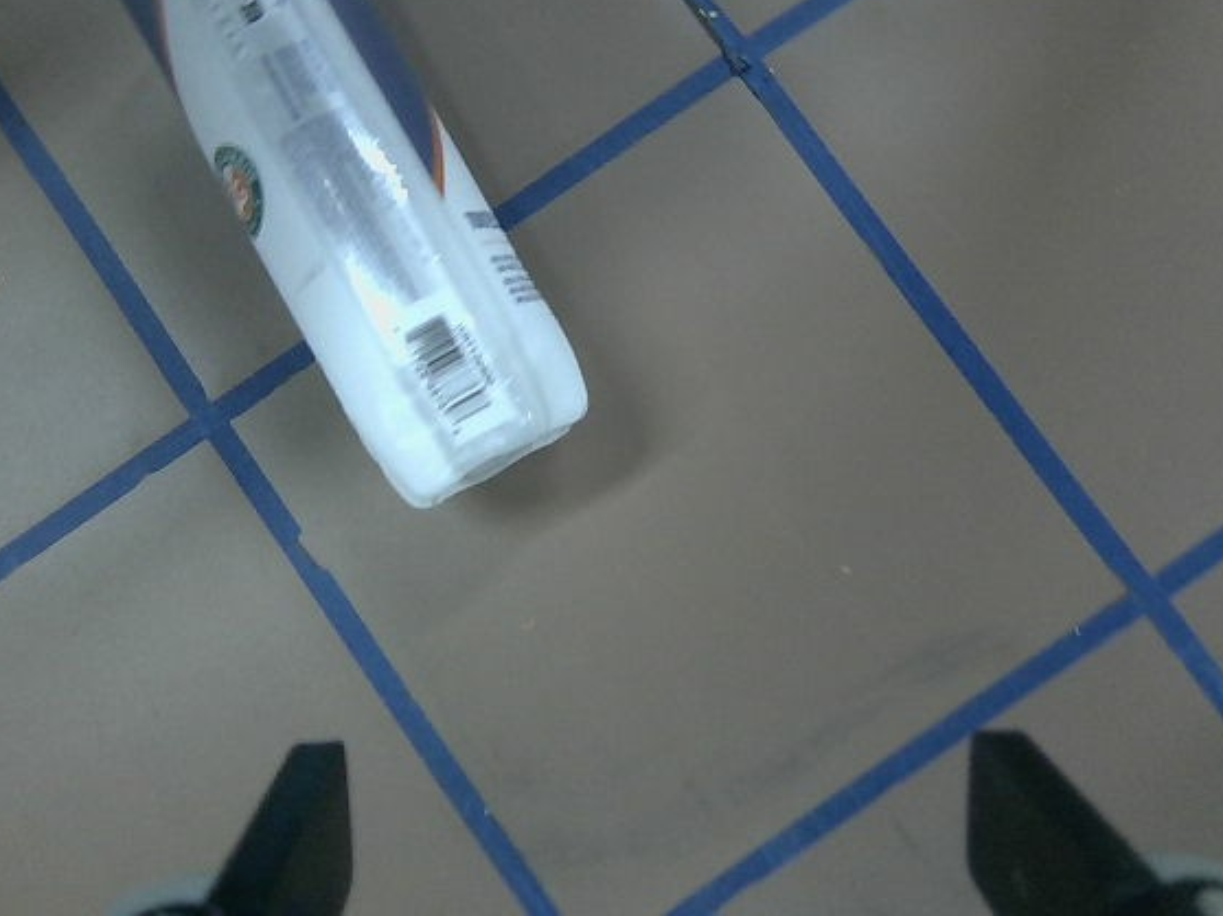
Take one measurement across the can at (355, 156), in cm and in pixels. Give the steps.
Actual size ≈ 7.0 cm
Edges: (240, 222), (434, 111)
Size in the image = √((434 − 240)² + (222 − 111)²) = 224 px
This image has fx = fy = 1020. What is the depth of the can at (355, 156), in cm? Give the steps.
Distance from the camera = focal length × actual size / size in the image = 1020 × 7.0 / 224 = 31.9 cm
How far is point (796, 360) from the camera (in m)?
0.37
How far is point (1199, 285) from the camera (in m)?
0.36
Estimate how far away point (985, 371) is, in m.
0.37
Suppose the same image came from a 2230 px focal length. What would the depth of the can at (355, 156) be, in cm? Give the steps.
Distance from the camera = focal length × actual size / size in the image = 2230 × 7.0 / 224 = 69.7 cm
